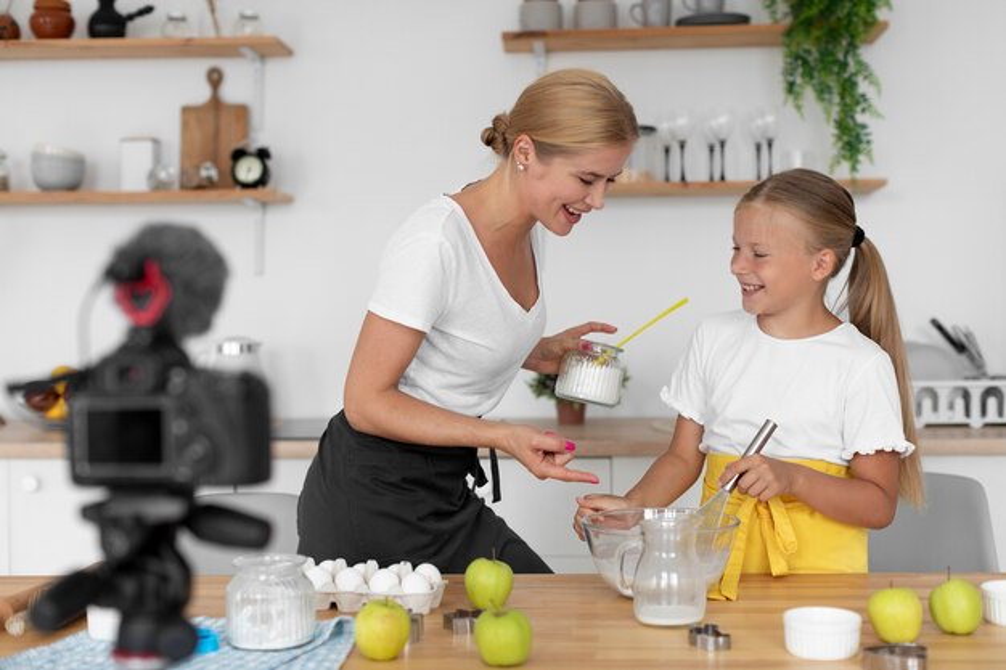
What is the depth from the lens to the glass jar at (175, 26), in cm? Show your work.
Edges: (161, 30), (190, 30)
Physical size across the view ≈ 8.3 cm
Size in the image = 190 - 161 = 29 px
Focal length ≈ 1200 px
Distance = focal length · physical size / size in the image = 1200 · 8.3 / 29 = 343.4 cm
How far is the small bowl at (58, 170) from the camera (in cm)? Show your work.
Edges: (30, 167), (85, 167)
Physical size across the view ≈ 15.8 cm
Size in the image = 85 - 30 = 55 px
Distance = focal length · physical size / size in the image = 1200 · 15.8 / 55 = 344.7 cm
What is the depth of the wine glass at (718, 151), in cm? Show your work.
Edges: (721, 113), (713, 181)
Physical size across the view ≈ 19.1 cm
Size in the image = √((721 - 713)² + (181 - 113)²) = 68 px
Distance = focal length · physical size / size in the image = 1200 · 19.1 / 68 = 337.1 cm
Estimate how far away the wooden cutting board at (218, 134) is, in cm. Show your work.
Edges: (214, 66), (214, 187)
Physical size across the view ≈ 35.7 cm
Size in the image = 187 - 66 = 121 px
Distance = focal length · physical size / size in the image = 1200 · 35.7 / 121 = 354.0 cm
